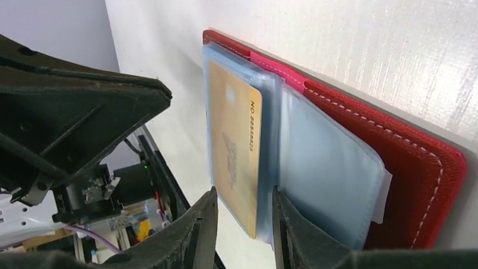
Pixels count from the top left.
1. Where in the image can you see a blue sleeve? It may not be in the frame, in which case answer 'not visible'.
327,179
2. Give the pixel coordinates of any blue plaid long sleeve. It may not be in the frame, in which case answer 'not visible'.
not visible
